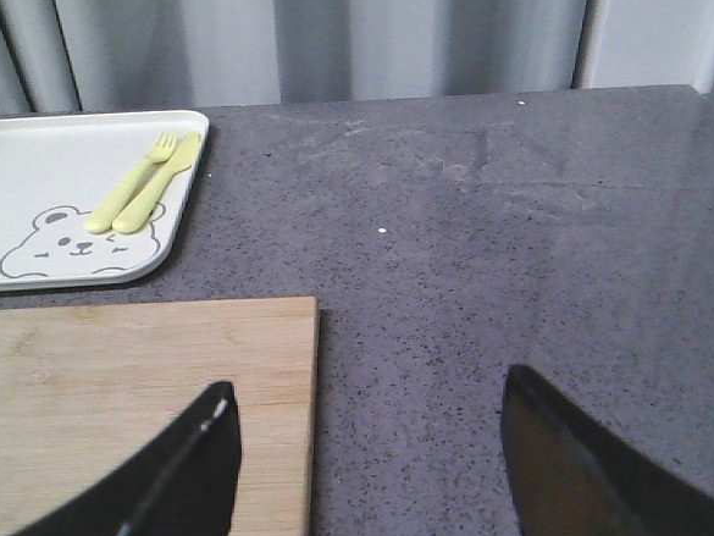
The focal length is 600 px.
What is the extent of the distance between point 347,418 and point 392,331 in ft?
0.236

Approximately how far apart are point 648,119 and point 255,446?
513 millimetres

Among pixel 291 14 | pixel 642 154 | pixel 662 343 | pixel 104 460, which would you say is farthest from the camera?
pixel 291 14

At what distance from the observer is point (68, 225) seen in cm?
48.8

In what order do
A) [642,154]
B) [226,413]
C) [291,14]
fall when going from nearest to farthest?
[226,413] → [642,154] → [291,14]

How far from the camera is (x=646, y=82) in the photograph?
2.164ft

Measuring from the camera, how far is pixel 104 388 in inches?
13.28

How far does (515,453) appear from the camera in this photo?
0.107 metres

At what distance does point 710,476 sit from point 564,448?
271mm

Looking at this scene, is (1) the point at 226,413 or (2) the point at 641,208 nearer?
(1) the point at 226,413

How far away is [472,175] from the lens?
0.532 m

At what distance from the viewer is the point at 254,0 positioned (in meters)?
0.623

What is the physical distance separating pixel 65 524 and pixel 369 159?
0.512 m

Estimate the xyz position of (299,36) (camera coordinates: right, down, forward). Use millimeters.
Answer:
(-62, -250, 645)

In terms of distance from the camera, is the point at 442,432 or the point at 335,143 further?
the point at 335,143

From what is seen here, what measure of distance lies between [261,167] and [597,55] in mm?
381

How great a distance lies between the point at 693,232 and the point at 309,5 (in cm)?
42.8

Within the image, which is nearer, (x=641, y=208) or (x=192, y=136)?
(x=641, y=208)

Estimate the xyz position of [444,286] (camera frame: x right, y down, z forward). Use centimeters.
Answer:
(6.1, 1.3, 41.8)

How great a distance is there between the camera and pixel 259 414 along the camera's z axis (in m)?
0.318

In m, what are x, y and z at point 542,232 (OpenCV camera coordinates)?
(0.143, -0.027, 0.461)

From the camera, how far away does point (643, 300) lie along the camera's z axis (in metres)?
0.398

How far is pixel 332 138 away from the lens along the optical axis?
0.600 m
